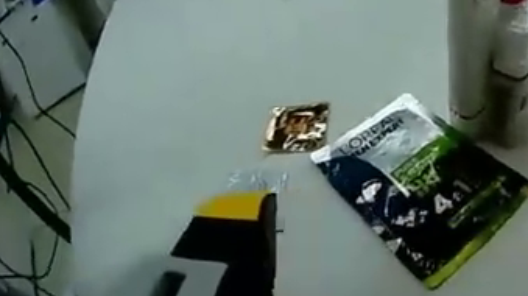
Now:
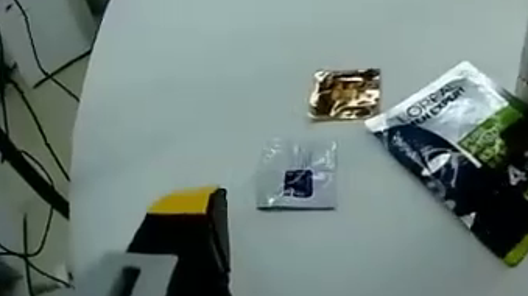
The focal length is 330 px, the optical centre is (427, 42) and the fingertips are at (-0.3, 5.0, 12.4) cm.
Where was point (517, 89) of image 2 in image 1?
[452, 120]
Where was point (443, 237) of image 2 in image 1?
[374, 262]
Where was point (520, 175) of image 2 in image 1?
[447, 203]
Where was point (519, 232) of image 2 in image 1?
[442, 259]
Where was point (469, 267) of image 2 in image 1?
[396, 291]
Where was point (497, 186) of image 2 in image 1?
[424, 214]
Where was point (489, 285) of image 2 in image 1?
out of view
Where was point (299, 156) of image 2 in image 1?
[256, 185]
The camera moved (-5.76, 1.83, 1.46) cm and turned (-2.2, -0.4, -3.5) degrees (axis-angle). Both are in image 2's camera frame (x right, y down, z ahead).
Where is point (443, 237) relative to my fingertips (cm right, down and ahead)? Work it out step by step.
In image 1: (374, 262)
Lens distortion: too large to triangulate
Depth by eye ≈ 18.7 cm
Right of the camera ≈ 1.0 cm
Down from the camera ≈ 12.6 cm
Offset = (right, down, depth) − fingertips = (1.0, 12.6, 18.7) − (-0.3, 5.0, 12.4) = (1.3, 7.6, 6.3) cm
Between the fingers? no
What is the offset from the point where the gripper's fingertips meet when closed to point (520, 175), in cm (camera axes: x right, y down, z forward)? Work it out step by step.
In image 1: (447, 203)
Lens distortion: too large to triangulate
Depth by eye ≈ 22.1 cm
Right of the camera ≈ 6.8 cm
Down from the camera ≈ 9.7 cm
Offset = (right, down, depth) − fingertips = (6.8, 9.7, 22.1) − (-0.3, 5.0, 12.4) = (7.1, 4.7, 9.7) cm
Between the fingers? no
